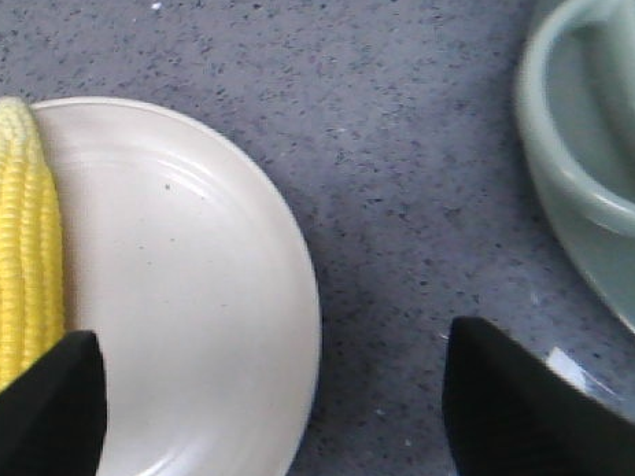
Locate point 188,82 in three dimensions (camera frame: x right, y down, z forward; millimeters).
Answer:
(-60, -72, 308)

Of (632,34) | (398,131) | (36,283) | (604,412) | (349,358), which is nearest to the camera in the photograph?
(604,412)

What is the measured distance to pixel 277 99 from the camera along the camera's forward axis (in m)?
0.305

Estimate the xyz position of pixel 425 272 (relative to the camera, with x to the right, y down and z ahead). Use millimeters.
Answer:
(44, 14, 284)

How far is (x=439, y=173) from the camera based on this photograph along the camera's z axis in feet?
0.967

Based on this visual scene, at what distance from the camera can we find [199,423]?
26.4 centimetres

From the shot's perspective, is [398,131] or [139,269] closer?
[139,269]

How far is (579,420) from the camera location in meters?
0.088

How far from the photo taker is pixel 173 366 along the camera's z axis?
0.270 metres

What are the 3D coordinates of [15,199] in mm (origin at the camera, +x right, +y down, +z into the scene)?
(-114, -14, 251)

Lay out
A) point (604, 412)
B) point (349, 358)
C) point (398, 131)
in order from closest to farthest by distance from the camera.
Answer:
point (604, 412) → point (349, 358) → point (398, 131)

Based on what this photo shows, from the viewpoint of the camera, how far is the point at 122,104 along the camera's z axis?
0.276 meters

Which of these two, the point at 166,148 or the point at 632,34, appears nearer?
the point at 632,34

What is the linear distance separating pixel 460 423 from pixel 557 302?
0.181m

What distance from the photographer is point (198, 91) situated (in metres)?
0.307

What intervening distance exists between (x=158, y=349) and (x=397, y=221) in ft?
0.365

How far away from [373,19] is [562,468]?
0.878ft

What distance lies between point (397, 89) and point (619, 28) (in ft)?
0.448

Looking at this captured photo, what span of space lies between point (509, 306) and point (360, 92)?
11.2cm

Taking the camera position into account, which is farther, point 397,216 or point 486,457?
point 397,216

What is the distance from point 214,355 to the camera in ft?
0.885

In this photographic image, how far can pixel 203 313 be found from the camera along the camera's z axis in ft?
0.900

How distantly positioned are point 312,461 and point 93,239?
0.126 m
